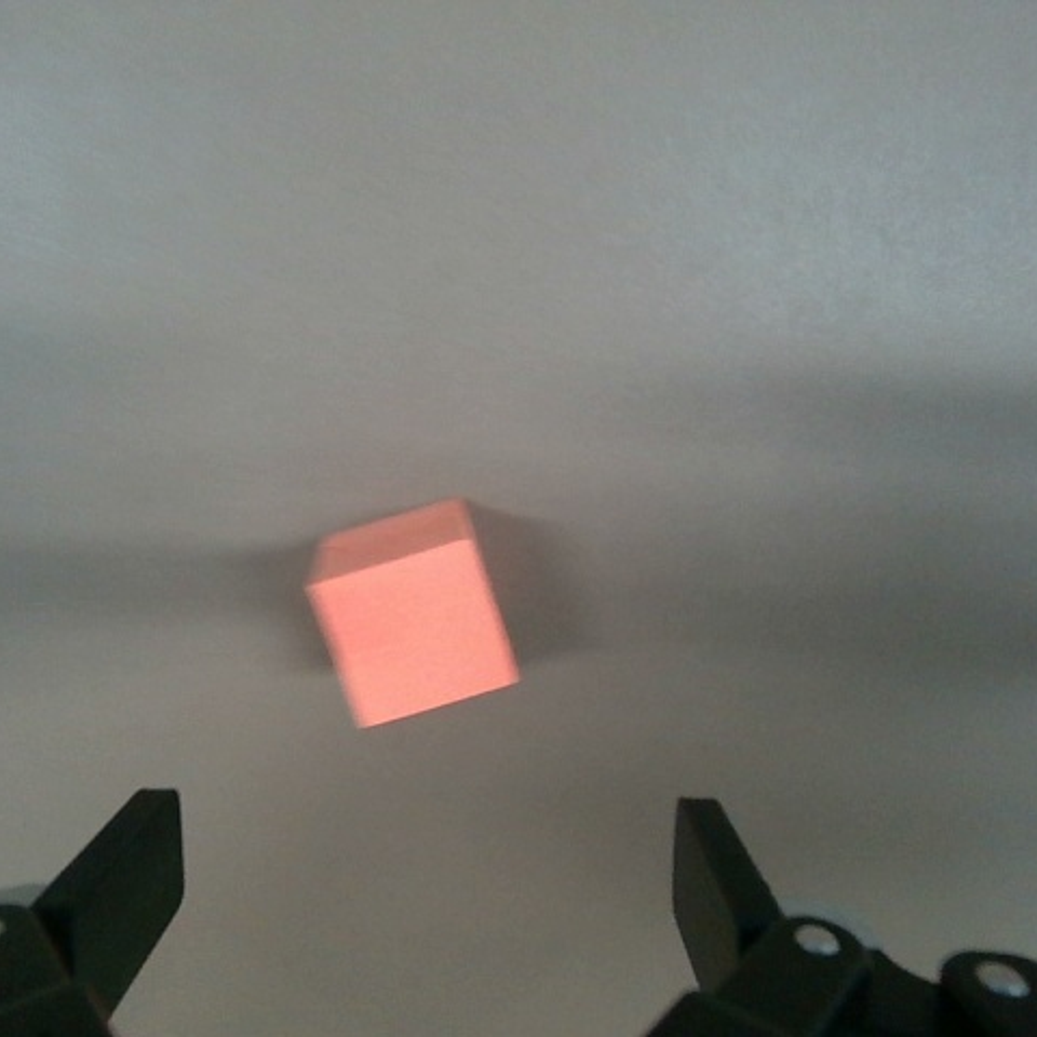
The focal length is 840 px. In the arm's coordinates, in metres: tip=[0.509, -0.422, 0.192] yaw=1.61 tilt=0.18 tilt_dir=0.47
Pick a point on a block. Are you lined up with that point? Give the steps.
Block: at (413, 616)
Going straight down, the gripper lands at: (423, 609)
Offset right in the image ~ -0.003 m
Offset up in the image ~ -0.003 m
Image right, in the arm's axes = (cos(yaw), sin(yaw)) = (cos(1.61), sin(1.61)) = (-0.039, 0.999)
Image up, in the arm's axes = (-sin(yaw), cos(yaw)) = (-0.999, -0.039)
Move = offset right * image right + offset up * image up = -0.003 * (-0.039, 0.999) + (-0.003) * (-0.999, -0.039) = (0.003, -0.003) m
New position = tip + move = (0.509, -0.422) + (0.003, -0.003) = (0.512, -0.425) m
Distance to move = sqrt(0.003**2 + (-0.003)**2) = 0.004 m
Lined up (within 0.02 m)? 0.004 < 0.02, so yes
